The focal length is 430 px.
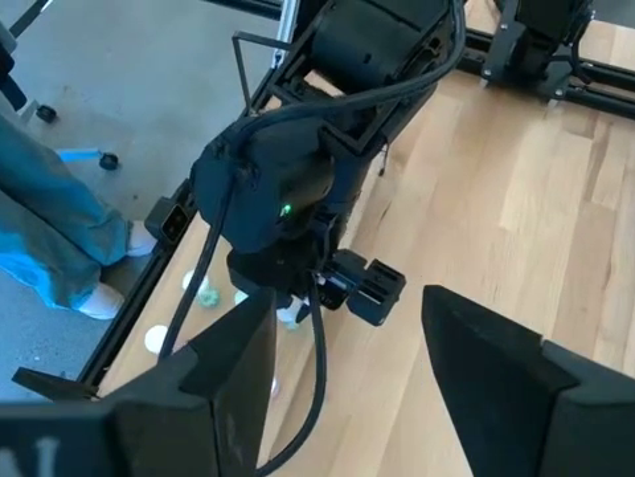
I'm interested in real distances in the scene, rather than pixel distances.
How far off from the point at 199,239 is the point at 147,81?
162.8 centimetres

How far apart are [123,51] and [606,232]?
6.810 ft

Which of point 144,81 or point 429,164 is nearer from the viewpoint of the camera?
point 429,164

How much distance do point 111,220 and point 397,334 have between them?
1.178m

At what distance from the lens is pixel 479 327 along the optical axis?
8.2 centimetres

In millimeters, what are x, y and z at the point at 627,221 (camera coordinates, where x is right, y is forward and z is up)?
(414, 569, 22)

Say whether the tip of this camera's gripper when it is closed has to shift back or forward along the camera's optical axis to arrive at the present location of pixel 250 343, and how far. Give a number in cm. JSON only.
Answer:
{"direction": "back", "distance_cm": 3.3}

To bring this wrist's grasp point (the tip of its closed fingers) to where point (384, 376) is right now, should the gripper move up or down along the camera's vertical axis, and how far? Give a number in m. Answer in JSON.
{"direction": "down", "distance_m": 0.142}

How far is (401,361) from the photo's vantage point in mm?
506

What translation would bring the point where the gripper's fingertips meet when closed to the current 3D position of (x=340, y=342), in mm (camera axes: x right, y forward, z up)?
(18, 407, -107)

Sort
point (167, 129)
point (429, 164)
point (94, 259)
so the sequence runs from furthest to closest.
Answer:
point (167, 129)
point (94, 259)
point (429, 164)

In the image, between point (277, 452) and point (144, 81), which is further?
point (144, 81)

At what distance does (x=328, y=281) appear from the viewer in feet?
1.138

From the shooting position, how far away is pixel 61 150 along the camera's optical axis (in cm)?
167.9

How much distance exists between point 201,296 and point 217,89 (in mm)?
1545

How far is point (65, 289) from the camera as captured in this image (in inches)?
49.80

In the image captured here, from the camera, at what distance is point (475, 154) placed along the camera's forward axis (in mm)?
621

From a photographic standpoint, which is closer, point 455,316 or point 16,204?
point 455,316

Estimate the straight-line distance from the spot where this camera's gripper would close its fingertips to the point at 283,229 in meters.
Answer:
0.150

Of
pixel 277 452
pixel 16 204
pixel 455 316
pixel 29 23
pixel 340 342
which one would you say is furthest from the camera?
pixel 29 23

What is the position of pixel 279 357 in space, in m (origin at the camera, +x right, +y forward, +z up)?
(-0.042, 0.467, -0.129)

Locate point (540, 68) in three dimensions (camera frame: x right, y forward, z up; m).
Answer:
(0.329, 0.629, 0.251)

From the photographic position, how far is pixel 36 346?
4.621ft

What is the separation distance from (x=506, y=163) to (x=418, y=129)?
5.30 inches

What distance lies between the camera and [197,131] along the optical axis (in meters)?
1.744

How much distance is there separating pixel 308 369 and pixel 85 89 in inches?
74.34

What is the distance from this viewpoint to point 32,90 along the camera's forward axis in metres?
1.875
